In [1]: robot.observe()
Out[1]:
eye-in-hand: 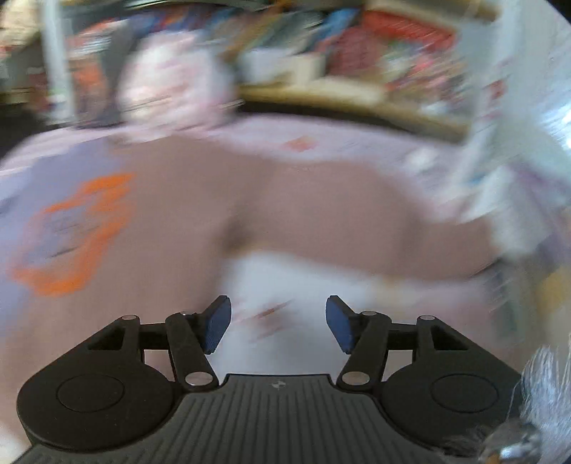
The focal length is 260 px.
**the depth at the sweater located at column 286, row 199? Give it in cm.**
27.6

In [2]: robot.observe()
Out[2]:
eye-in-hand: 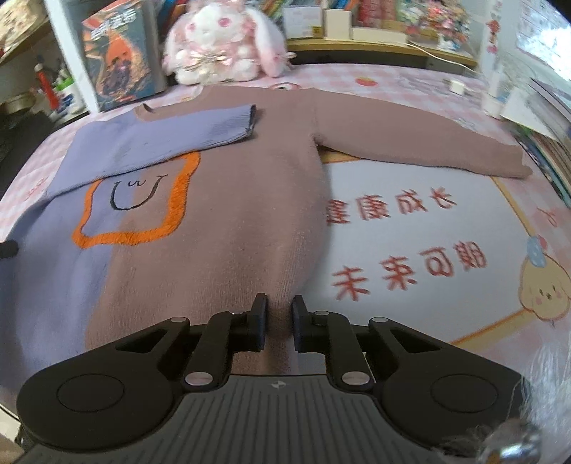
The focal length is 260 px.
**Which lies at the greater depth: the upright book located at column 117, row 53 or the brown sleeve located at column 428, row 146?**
upright book

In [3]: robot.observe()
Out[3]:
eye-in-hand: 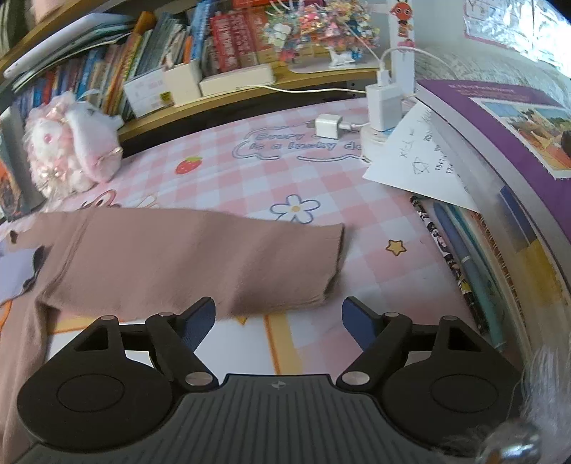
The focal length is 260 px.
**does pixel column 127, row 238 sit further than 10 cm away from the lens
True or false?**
true

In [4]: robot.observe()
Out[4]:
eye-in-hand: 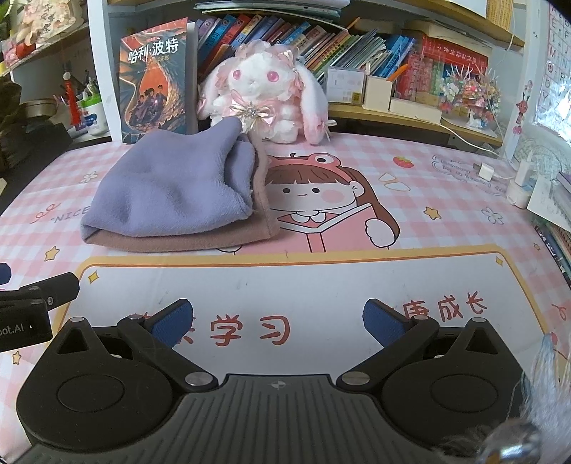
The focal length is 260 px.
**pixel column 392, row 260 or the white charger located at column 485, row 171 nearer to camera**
pixel column 392, row 260

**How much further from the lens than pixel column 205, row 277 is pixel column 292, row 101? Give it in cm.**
15.3

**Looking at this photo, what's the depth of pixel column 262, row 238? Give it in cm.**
25.5

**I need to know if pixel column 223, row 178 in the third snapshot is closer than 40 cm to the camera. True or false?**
true

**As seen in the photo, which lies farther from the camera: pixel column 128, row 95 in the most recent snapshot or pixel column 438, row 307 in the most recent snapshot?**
pixel column 128, row 95 in the most recent snapshot

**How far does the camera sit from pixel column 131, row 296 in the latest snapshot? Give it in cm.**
21.2

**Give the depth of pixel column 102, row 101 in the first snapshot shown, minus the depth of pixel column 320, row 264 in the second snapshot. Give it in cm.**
20.3

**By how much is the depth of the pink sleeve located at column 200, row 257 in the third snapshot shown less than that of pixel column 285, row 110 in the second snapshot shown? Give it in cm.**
9.1

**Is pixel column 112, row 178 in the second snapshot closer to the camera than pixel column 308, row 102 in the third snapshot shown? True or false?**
true

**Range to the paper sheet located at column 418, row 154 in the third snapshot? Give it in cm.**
18.0

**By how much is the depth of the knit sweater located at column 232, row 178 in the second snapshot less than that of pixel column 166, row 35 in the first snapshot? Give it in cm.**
10.0

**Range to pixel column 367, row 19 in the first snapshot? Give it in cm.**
36.2

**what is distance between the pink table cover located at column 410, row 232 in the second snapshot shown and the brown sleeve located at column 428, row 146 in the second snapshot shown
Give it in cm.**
12.5

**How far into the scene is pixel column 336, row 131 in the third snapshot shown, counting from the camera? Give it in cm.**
29.9

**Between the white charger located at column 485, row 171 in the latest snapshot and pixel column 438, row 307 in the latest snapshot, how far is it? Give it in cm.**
35.8

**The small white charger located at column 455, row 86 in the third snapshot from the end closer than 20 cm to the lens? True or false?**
false

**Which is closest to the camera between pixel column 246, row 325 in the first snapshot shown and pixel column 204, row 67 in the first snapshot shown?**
pixel column 246, row 325 in the first snapshot shown

